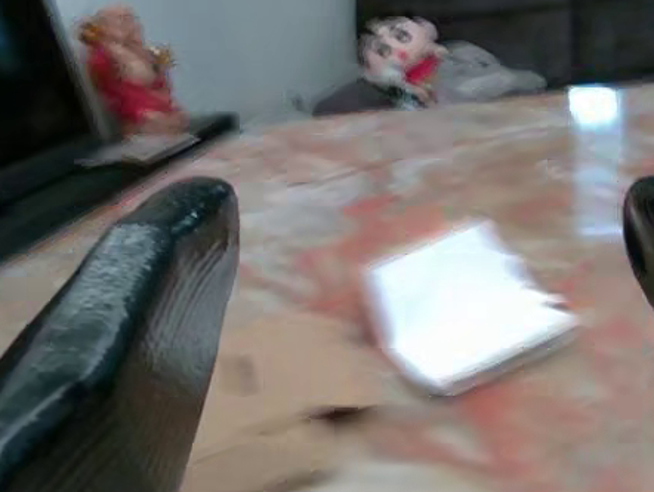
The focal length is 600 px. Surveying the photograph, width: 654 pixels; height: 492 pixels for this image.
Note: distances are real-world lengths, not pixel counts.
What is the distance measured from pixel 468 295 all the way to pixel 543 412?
0.301 feet

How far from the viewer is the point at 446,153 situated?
2.322 ft

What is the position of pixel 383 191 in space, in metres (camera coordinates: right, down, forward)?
(0.059, -0.058, 0.623)

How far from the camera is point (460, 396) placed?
0.32 metres

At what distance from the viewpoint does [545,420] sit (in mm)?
290

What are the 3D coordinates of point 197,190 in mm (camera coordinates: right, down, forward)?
(-19, -8, 88)

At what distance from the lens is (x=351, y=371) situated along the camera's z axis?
346 millimetres

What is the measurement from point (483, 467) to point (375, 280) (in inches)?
5.51

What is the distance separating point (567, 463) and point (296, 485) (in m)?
0.12

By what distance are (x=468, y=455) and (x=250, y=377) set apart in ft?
0.44

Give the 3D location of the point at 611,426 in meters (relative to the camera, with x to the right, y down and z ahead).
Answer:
(0.133, 0.084, 0.278)

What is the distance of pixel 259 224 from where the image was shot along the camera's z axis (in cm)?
60.7

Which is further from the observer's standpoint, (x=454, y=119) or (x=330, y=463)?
(x=454, y=119)

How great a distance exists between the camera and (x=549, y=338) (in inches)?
13.00

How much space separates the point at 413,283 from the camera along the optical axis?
1.233 ft

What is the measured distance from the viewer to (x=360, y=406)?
1.042 ft

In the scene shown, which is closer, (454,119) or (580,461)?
(580,461)

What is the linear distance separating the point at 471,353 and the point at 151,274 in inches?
11.29

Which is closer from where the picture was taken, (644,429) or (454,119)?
(644,429)

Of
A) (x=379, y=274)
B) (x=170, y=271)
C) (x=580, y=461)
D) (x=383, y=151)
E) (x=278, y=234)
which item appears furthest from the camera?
(x=383, y=151)

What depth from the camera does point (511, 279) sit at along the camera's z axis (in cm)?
37.3

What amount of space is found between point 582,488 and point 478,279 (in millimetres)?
148

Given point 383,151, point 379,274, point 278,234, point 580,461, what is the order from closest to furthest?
point 580,461
point 379,274
point 278,234
point 383,151
